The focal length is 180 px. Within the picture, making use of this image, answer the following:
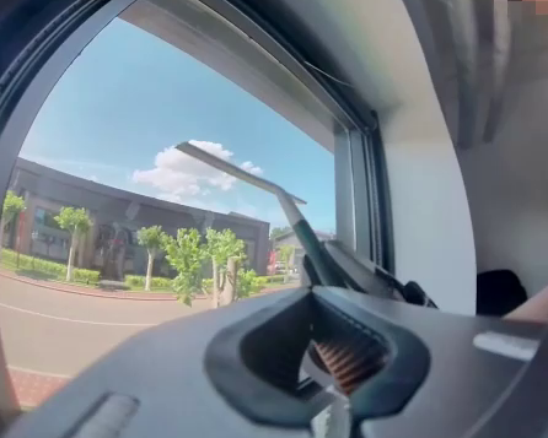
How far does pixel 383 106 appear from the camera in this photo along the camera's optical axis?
583 mm

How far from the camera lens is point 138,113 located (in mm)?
297

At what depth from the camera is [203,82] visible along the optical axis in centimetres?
37.2

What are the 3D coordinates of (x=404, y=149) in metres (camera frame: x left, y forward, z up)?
(-0.463, 0.535, 0.245)

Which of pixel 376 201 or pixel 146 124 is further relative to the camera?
pixel 376 201

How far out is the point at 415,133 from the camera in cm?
50.3

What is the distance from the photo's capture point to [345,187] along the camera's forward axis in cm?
64.0

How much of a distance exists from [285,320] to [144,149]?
38.4 centimetres

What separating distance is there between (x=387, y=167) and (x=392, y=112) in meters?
0.247

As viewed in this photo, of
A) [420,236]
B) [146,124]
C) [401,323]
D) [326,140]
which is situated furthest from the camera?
[326,140]

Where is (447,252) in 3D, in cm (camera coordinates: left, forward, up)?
(-49.6, 40.4, -11.3)

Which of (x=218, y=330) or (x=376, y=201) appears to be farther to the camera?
(x=376, y=201)

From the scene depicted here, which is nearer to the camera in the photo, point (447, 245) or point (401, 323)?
point (401, 323)

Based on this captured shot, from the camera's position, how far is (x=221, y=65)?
0.388 metres

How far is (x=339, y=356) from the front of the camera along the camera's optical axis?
0.275 feet

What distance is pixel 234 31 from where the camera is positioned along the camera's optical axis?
12.66 inches

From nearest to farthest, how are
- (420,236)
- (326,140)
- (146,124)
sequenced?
1. (146,124)
2. (420,236)
3. (326,140)

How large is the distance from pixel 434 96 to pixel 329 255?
77.0 cm

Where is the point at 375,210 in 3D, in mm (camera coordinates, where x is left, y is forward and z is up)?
(-326, 548, 23)

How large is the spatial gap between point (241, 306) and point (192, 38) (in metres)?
0.551

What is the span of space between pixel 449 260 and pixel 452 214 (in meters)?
0.141

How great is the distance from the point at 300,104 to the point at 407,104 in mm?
433

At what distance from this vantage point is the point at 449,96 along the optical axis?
0.585 metres
